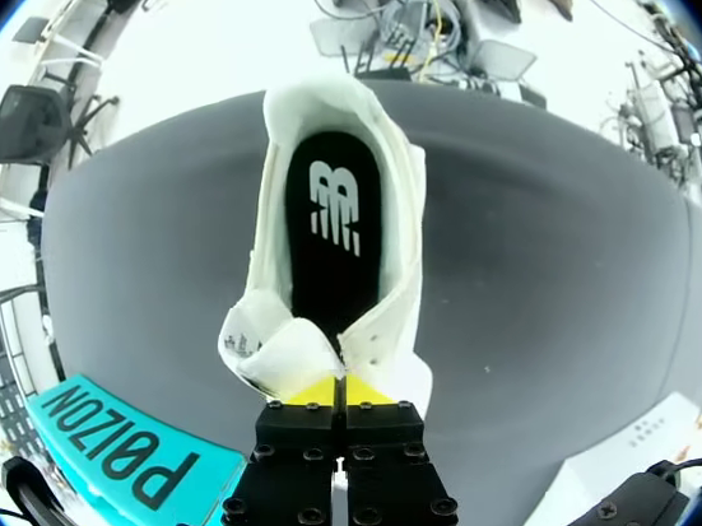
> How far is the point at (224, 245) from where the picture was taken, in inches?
About 8.7 in.
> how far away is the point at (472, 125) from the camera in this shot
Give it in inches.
7.5 in, roughly.
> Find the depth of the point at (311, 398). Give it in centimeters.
Looks like 9.6 cm.
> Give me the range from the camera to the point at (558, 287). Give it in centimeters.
It's 19.3 cm away.
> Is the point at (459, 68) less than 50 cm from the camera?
nope
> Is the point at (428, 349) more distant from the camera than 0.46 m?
nope
